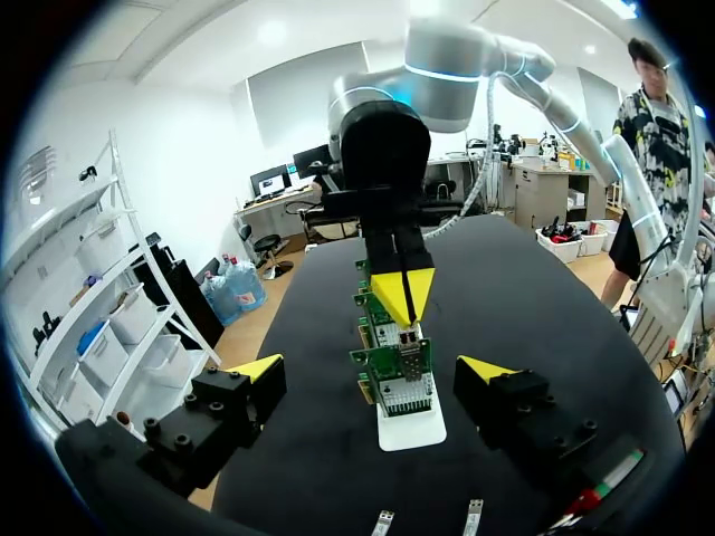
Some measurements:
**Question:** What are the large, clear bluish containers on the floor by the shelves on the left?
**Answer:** Water jugs

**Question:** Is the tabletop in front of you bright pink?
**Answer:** No, it's black.

**Question:** How far is the boards @ (393, 374) from where the picture was taken in cm?
**Answer:** 19

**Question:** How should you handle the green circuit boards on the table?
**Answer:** Grip them gently by their edges and avoid pressing on the components.

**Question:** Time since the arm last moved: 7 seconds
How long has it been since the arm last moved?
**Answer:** 7 seconds

